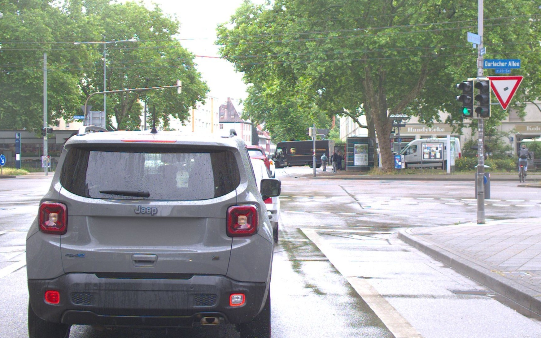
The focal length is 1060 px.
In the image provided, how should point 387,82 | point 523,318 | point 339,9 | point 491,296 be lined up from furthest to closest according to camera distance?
1. point 387,82
2. point 339,9
3. point 491,296
4. point 523,318

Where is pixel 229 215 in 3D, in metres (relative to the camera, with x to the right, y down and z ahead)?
(-0.27, 0.31, 7.12)

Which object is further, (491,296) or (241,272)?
(491,296)

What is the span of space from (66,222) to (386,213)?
791 inches

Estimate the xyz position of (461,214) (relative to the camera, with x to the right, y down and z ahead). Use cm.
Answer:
(488, 115, 2703)

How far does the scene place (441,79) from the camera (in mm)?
77466

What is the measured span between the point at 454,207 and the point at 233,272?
73.6ft

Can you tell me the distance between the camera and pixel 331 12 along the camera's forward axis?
65066 millimetres

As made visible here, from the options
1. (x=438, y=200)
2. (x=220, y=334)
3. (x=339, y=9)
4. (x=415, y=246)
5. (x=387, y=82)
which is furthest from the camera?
(x=387, y=82)

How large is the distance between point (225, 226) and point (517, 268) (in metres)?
7.09

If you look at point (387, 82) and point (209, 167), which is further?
point (387, 82)

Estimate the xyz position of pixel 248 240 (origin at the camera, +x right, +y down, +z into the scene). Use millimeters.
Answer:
(-152, 487, 7225)

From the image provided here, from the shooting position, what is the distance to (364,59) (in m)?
74.6

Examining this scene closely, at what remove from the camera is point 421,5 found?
236ft

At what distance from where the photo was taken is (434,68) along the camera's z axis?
69743mm

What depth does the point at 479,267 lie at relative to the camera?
13.5 m

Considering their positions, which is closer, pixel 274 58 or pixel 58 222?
pixel 58 222

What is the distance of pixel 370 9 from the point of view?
7457cm

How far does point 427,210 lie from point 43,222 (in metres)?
21.5

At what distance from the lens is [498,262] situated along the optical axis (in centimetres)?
1405

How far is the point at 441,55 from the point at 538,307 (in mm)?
60081

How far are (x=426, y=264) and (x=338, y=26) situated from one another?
1986 inches

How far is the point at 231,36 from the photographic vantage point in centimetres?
6780
